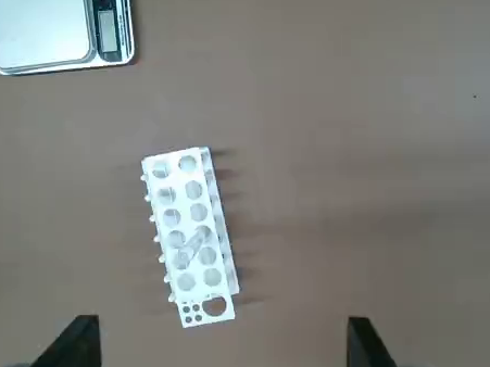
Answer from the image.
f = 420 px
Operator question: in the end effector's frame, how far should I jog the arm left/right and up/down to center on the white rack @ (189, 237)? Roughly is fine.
Move 7 cm to the left and 6 cm down.
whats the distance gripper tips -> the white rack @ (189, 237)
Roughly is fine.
Around 38 cm to the white rack.
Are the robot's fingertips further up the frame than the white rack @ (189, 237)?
No.
